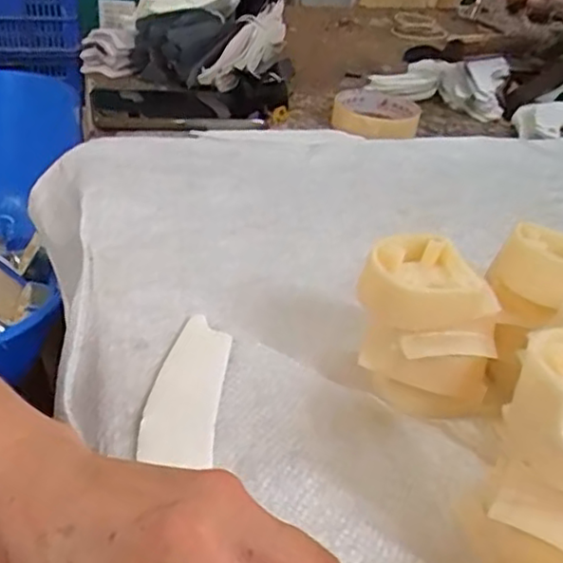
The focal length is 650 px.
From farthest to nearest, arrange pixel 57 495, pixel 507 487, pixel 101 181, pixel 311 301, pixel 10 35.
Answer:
pixel 10 35, pixel 101 181, pixel 311 301, pixel 507 487, pixel 57 495

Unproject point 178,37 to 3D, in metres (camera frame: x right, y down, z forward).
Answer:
(-0.104, -0.245, 0.651)

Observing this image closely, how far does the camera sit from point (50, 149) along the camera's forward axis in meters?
0.823

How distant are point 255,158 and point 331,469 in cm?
32.3

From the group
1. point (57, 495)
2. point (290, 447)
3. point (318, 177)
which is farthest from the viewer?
point (318, 177)

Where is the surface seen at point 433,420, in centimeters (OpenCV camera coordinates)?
(7.7, 7.0, 32.7)

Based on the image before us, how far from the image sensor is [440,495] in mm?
289

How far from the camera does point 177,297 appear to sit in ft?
1.263

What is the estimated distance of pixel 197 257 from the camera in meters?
0.426

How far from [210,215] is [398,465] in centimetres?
24.4

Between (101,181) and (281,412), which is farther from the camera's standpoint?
(101,181)

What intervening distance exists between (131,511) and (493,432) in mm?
204

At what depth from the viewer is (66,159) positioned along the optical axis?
498mm

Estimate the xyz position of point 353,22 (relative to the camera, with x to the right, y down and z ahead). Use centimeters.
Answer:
(10.5, -37.9, 95.4)

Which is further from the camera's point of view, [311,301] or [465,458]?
[311,301]

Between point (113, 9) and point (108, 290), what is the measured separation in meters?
0.453

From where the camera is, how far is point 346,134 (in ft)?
2.023

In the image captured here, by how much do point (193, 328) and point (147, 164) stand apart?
0.660ft

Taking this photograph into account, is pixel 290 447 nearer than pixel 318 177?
Yes

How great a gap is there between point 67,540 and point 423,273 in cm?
20.6

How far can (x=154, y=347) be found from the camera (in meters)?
0.347

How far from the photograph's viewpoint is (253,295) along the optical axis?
0.397 meters

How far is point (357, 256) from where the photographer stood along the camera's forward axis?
1.449 ft
